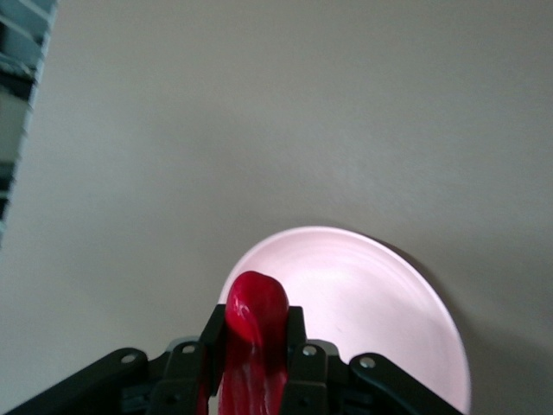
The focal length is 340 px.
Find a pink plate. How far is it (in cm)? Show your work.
Position in the image: (365, 302)
Edges: (250, 249), (463, 350)
Span in pixels = √((463 − 250)² + (350 − 249)²) = 236 px
Physical span ≈ 16.8 cm
Distance = focal length × physical span ÷ span in pixels = 340 × 16.8 ÷ 236 = 24.2 cm
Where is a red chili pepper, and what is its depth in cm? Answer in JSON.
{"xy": [256, 311], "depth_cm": 13.4}
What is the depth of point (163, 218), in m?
0.369
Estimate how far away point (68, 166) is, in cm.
45.4
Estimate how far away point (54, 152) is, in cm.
47.0
